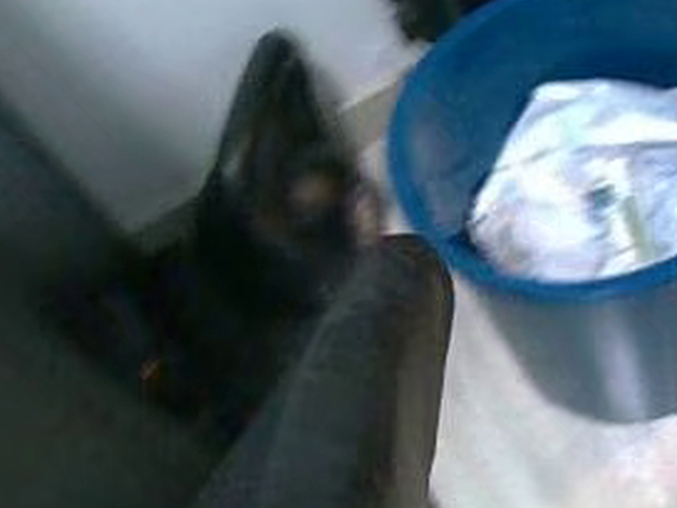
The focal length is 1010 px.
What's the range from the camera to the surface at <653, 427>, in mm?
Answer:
about 828 mm
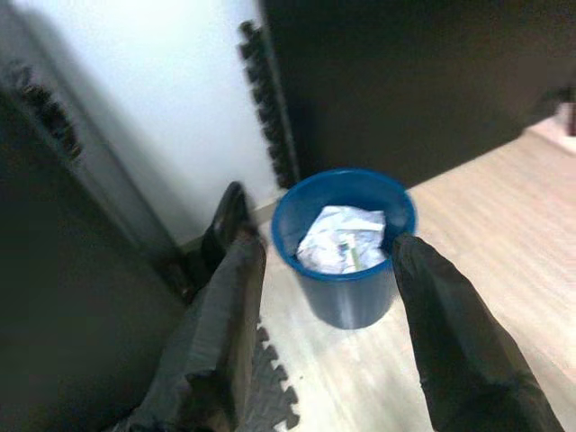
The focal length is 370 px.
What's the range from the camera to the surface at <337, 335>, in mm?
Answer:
about 864 mm
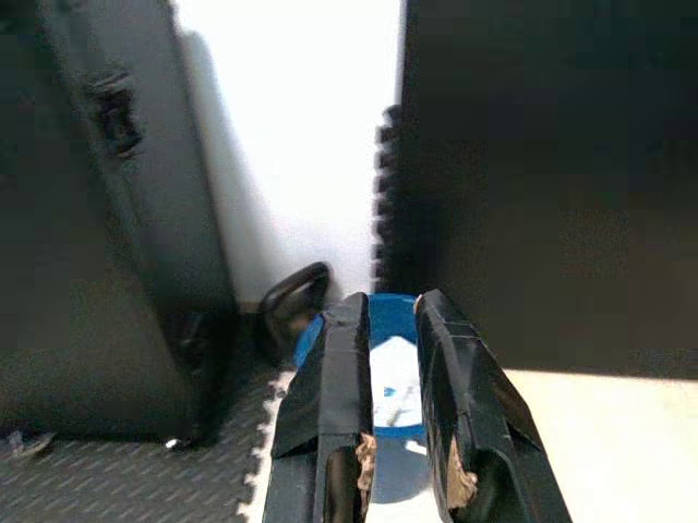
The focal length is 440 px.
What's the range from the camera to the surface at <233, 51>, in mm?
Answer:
about 794 mm
